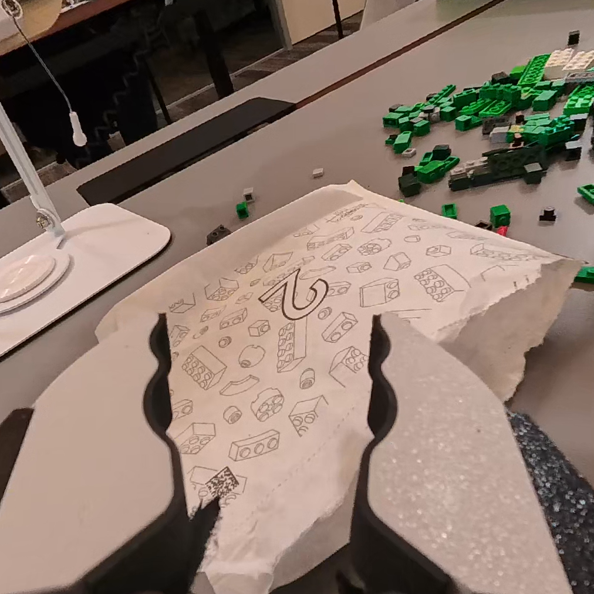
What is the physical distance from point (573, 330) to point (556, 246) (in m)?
0.062

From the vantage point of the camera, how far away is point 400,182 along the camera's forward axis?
336 mm

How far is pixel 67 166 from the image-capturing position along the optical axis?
10.514 ft

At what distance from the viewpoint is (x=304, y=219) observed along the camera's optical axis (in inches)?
11.96

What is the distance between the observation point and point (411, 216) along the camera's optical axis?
0.274m

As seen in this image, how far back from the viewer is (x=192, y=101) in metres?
3.815

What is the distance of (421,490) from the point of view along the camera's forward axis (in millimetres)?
73

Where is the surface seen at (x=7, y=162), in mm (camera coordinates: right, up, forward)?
(-2137, 967, 3488)

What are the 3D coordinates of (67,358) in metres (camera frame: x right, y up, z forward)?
(-0.146, -0.040, 0.288)

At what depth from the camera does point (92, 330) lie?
0.306 meters

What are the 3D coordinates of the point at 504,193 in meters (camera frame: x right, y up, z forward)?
(0.125, 0.060, 0.306)

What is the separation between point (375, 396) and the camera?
102mm

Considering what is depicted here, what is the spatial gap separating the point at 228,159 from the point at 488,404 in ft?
1.432

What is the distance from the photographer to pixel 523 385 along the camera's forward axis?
192 mm
